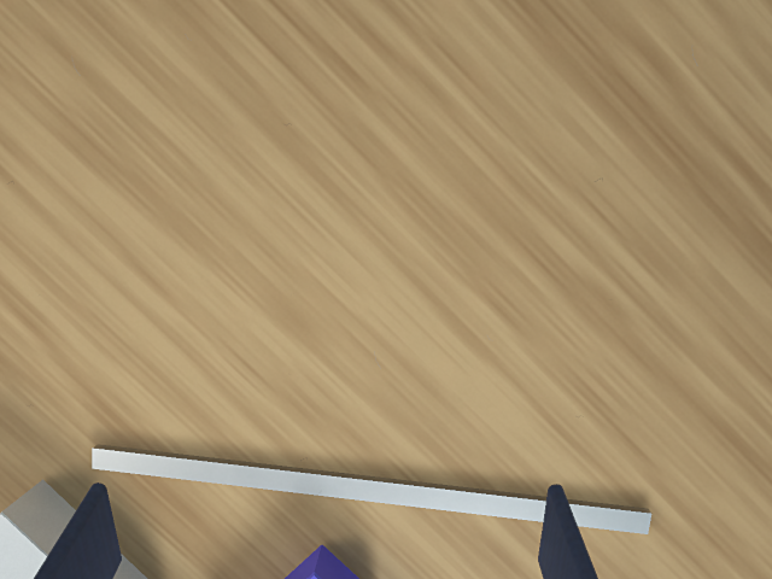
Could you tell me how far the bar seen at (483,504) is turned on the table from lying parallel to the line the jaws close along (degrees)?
roughly 5 degrees
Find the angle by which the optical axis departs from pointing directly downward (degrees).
roughly 11 degrees
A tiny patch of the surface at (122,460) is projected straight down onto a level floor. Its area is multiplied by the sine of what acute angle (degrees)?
roughly 90 degrees
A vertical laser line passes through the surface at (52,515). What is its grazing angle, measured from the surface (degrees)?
roughly 0 degrees
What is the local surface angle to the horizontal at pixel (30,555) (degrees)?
roughly 0 degrees
